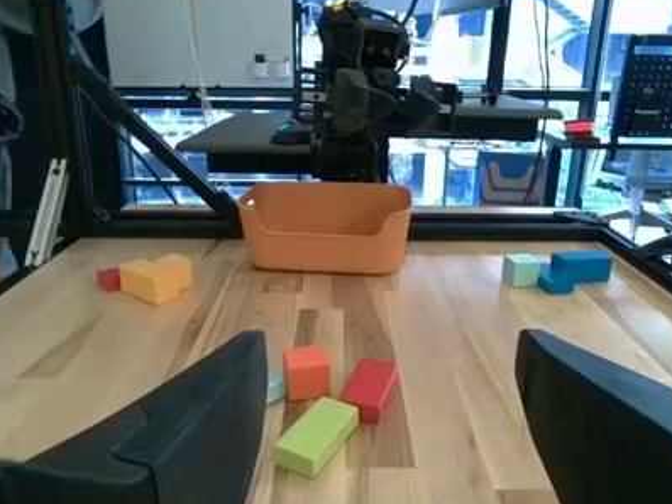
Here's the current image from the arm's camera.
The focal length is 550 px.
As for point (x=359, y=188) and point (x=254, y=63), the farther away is point (x=254, y=63).
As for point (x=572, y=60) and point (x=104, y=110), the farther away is point (x=572, y=60).
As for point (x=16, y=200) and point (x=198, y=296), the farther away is point (x=16, y=200).
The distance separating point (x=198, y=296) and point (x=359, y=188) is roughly 0.256 m.
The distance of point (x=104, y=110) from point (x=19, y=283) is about 0.247 m.
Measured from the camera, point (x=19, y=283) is 0.606 m away.
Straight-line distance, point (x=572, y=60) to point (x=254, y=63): 1.939 m.
